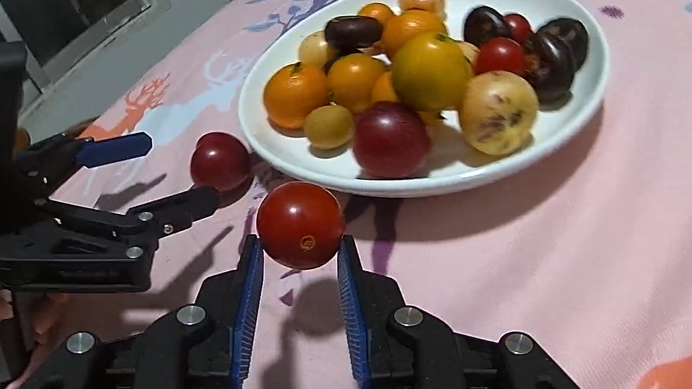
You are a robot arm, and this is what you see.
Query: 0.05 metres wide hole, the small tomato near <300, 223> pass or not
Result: yes
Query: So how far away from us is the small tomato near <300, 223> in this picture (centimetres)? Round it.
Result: 11
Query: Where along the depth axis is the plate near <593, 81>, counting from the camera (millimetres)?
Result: 147
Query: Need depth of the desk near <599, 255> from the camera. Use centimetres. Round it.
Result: 11
